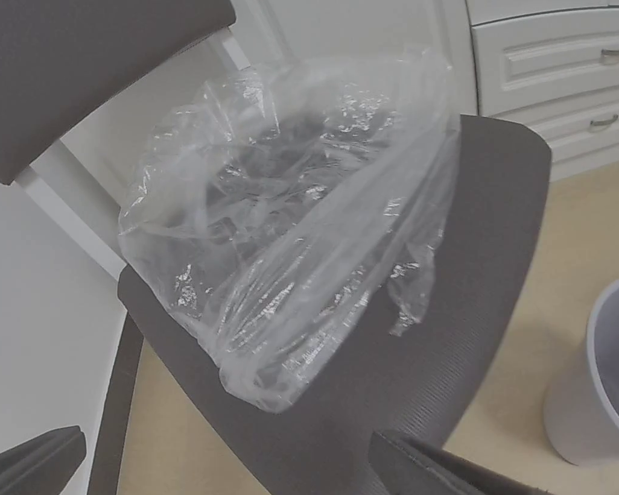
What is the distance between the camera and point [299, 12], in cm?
Around 44.7 cm
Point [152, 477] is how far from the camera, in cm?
Around 53.8 cm
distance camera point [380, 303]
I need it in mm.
Around 207 mm
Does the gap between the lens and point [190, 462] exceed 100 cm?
Nope
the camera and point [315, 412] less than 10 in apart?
Yep
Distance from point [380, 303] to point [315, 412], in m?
Around 0.081 m
